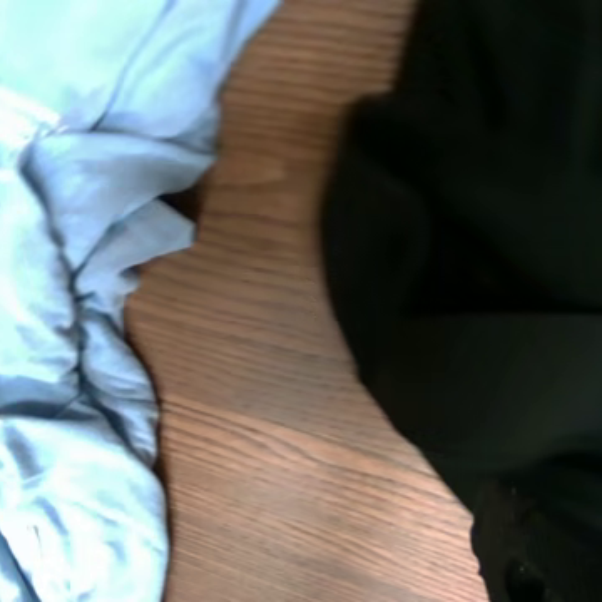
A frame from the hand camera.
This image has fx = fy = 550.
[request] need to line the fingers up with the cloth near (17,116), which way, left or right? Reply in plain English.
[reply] The cloth near (17,116)? left.
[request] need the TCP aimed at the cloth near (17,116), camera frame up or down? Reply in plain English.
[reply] Up, as the camera sees it.
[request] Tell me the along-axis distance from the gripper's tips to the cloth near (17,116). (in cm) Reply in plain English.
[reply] The cloth near (17,116): 17 cm.
